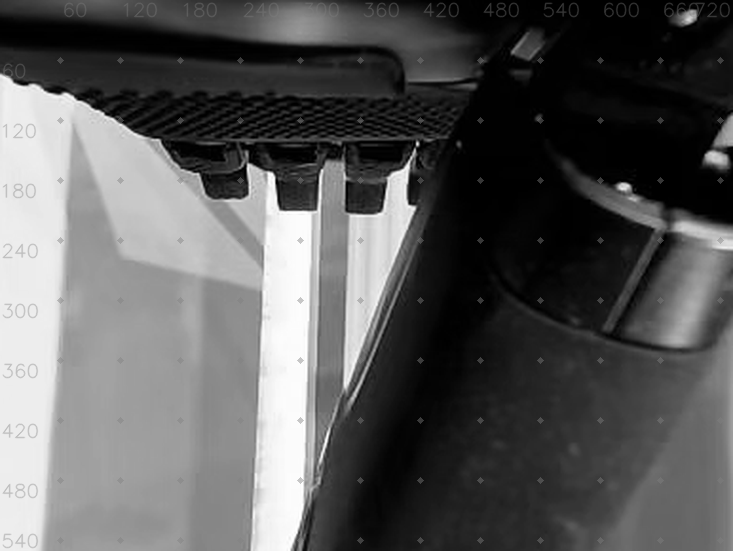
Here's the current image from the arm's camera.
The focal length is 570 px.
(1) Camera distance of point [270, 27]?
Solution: 60mm
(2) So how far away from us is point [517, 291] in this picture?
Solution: 66mm
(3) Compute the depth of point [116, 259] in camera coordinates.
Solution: 585mm
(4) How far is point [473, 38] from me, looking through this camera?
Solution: 61mm
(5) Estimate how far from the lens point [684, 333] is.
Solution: 65mm
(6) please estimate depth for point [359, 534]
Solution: 84mm
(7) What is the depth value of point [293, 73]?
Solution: 67mm
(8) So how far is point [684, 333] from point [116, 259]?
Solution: 600mm
